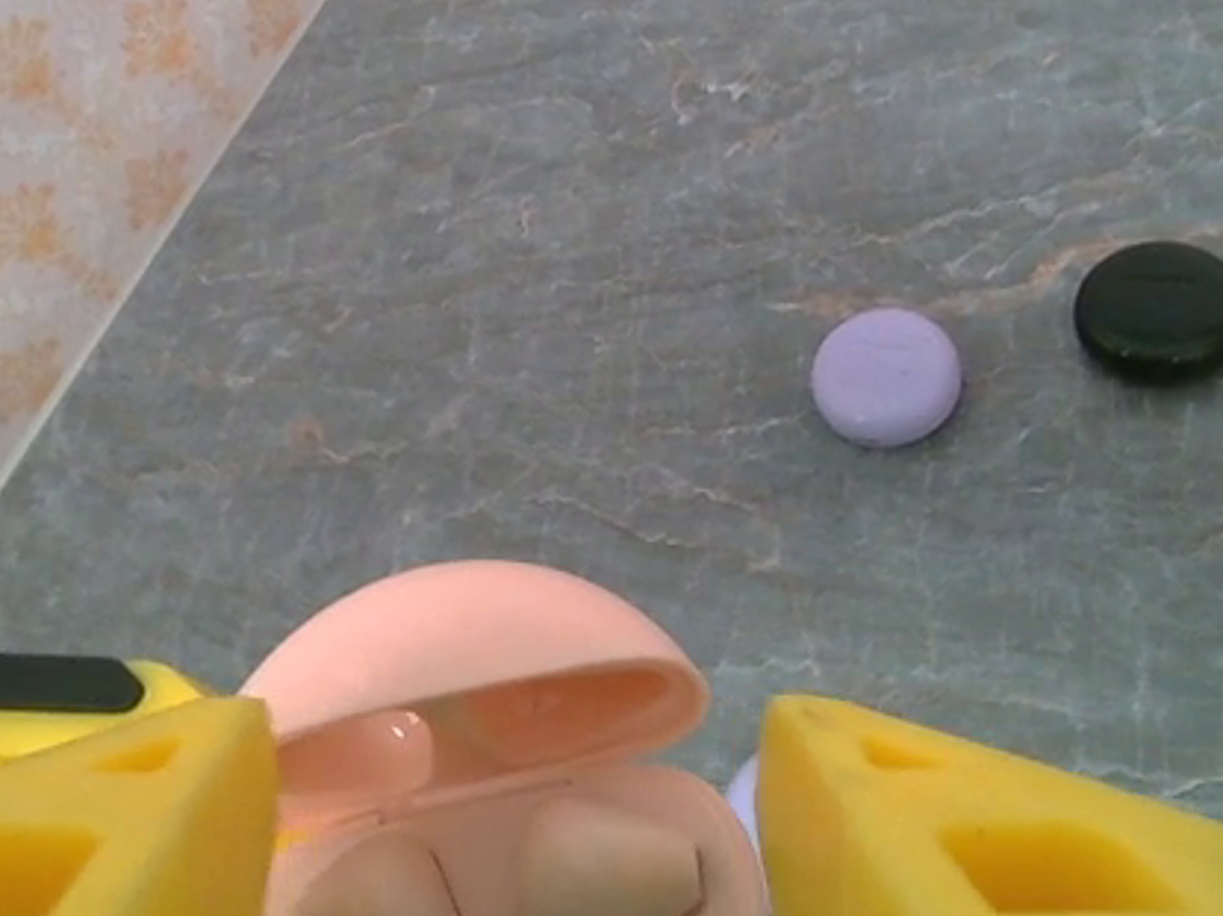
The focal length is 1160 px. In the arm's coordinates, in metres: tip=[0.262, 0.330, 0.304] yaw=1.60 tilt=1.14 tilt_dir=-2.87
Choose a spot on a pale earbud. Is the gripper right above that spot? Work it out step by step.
Pale earbud: at (608, 882)
Going straight down, the gripper lands at: (596, 789)
Offset right in the picture ≈ 0.001 m
Offset up in the picture ≈ -0.008 m
Picture right, in the arm's axes = (cos(yaw), sin(yaw)) = (cos(1.60), sin(1.60)) = (-0.029, 1.000)
Picture up, in the arm's axes = (-sin(yaw), cos(yaw)) = (-1.000, -0.029)
Move = offset right × picture right + offset up × picture up = 0.001 × (-0.029, 1.000) + (-0.008) × (-1.000, -0.029) = (0.008, 0.001) m
Target = tip + move = (0.262, 0.330) + (0.008, 0.001) = (0.270, 0.331) m
Length of the move = √(0.008² + 0.001²) = 0.008 m
Lined up (within 0.02 m)? 0.008 < 0.02, so yes
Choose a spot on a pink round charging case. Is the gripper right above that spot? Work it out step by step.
Pink round charging case: at (458, 693)
Going straight down, the gripper lands at: (596, 789)
Offset right in the picture ≈ -0.007 m
Offset up in the picture ≈ 0.006 m
Picture right, in the arm's axes = (cos(yaw), sin(yaw)) = (cos(1.60), sin(1.60)) = (-0.029, 1.000)
Picture up, in the arm's axes = (-sin(yaw), cos(yaw)) = (-1.000, -0.029)
Move = offset right × picture right + offset up × picture up = -0.007 × (-0.029, 1.000) + 0.006 × (-1.000, -0.029) = (-0.006, -0.007) m
Target = tip + move = (0.262, 0.330) + (-0.006, -0.007) = (0.256, 0.323) m
Length of the move = √((-0.006)² + (-0.007)²) = 0.009 m
Lined up (within 0.02 m)? 0.009 < 0.02, so yes
